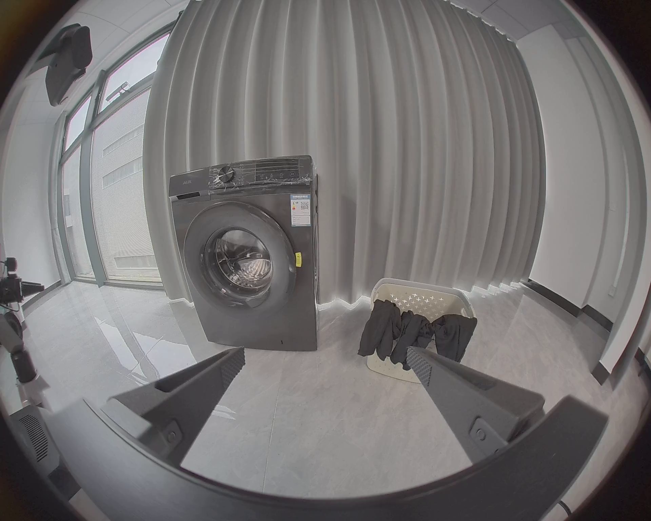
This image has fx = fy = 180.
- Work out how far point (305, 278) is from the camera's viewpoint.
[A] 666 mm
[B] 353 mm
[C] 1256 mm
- [A]
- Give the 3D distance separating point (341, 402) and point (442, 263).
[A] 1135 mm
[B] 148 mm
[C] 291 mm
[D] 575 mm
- [A]
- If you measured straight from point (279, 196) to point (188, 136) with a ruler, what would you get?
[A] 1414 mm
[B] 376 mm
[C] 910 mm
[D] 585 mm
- [C]
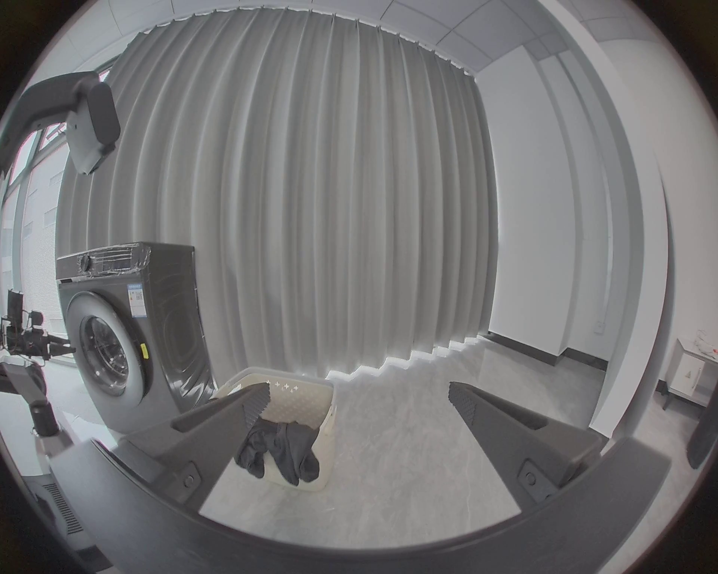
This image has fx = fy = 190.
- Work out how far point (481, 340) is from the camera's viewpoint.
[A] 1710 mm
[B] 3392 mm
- [A]
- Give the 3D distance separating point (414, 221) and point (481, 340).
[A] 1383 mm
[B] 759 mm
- [A]
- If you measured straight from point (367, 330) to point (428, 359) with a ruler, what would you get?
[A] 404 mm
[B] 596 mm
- [B]
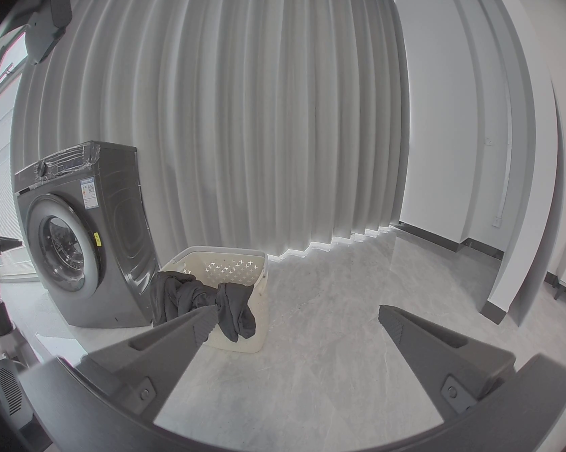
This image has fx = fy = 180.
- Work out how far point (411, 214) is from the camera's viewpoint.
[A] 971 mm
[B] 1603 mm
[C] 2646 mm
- [B]
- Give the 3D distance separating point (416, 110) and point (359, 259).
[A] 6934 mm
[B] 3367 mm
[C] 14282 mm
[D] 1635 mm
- [D]
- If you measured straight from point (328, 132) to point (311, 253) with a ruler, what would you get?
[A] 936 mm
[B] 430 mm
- [A]
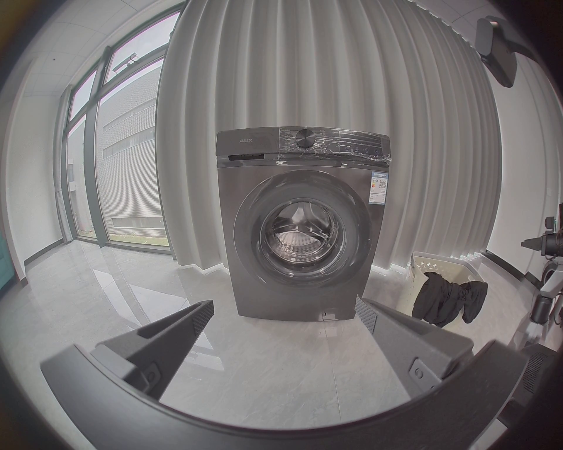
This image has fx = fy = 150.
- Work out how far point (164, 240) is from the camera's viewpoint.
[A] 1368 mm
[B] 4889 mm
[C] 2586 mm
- [A]
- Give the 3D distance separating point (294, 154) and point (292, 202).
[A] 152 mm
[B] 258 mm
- [A]
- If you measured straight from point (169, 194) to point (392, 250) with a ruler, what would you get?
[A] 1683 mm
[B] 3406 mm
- [A]
